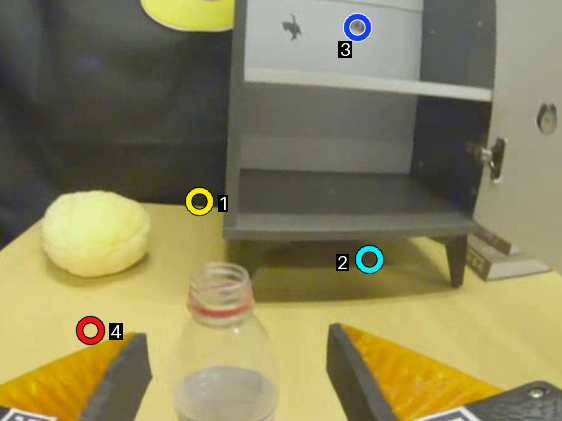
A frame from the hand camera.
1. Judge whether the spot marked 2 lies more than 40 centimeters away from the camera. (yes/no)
Yes
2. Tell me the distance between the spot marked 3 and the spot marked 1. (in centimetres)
54.6 centimeters
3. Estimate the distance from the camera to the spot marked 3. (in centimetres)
66.4 centimeters
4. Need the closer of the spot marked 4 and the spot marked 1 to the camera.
The spot marked 4
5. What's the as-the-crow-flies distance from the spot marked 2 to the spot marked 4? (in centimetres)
47.0 centimeters
